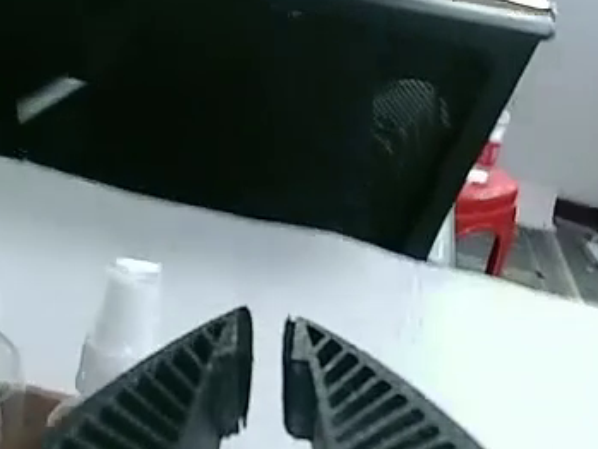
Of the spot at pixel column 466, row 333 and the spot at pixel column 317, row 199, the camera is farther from the spot at pixel column 317, row 199.
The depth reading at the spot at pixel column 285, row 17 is 633 millimeters.
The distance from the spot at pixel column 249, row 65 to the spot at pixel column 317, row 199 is 152 millimeters.
